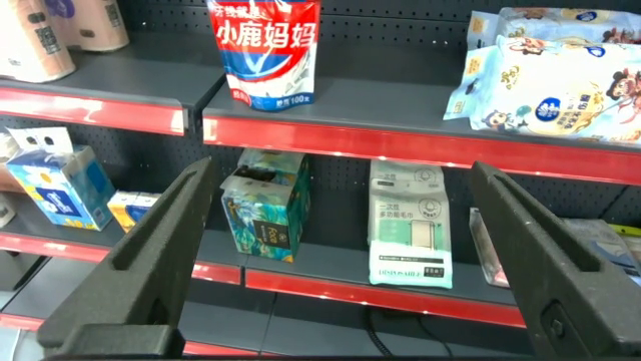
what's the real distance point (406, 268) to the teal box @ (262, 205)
~31.8cm
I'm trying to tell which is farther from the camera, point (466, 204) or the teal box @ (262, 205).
point (466, 204)
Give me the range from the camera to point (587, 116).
~38.6cm
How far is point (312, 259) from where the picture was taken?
~71.8cm
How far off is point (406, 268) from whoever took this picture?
~66.9cm
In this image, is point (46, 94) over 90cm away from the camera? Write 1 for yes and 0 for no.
0
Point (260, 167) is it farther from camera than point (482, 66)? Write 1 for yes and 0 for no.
1
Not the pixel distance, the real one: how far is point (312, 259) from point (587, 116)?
~52.8cm
